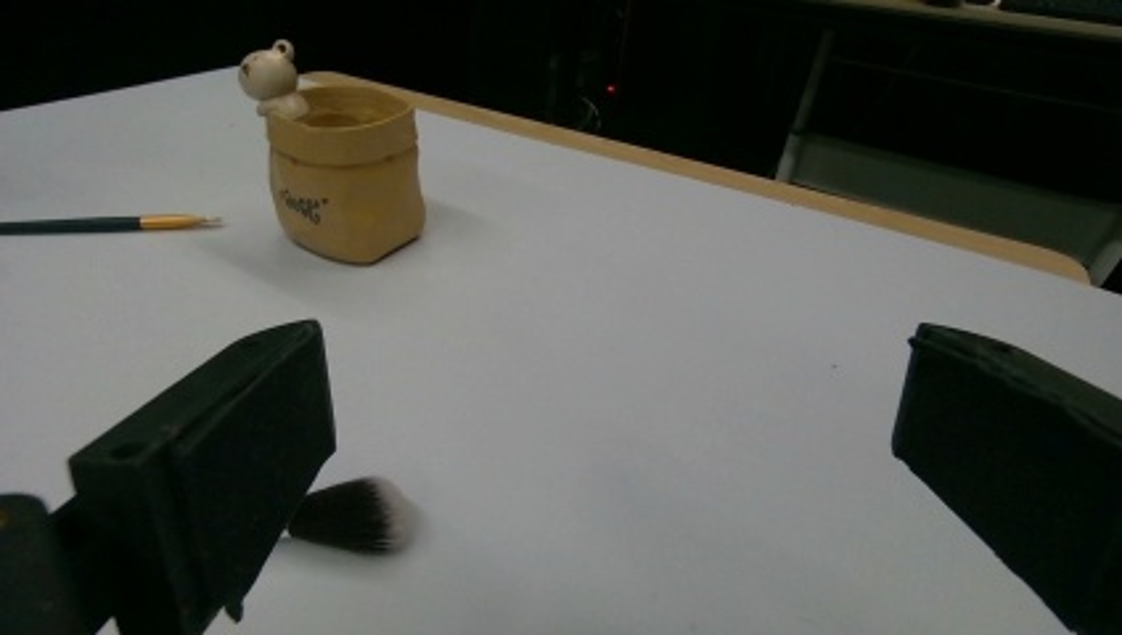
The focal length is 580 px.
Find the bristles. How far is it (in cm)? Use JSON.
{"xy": [355, 514], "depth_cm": 17.3}
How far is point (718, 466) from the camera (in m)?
0.21
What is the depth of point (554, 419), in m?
0.23
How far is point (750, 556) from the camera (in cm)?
18.5
